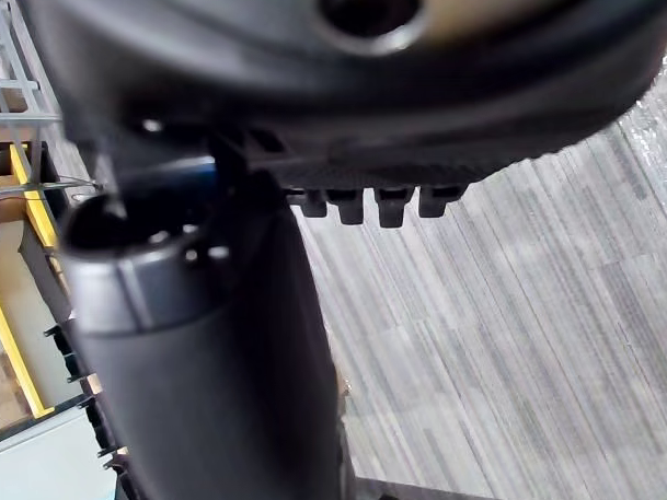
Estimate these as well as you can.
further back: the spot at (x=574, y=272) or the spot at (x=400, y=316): the spot at (x=400, y=316)
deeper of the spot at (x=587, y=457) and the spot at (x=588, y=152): the spot at (x=587, y=457)
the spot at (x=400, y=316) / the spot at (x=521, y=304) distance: 15.3 inches
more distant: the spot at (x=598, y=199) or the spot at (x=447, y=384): the spot at (x=447, y=384)
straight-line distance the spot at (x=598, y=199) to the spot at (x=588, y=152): 3.9 inches
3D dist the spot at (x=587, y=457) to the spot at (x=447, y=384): 15.2 inches
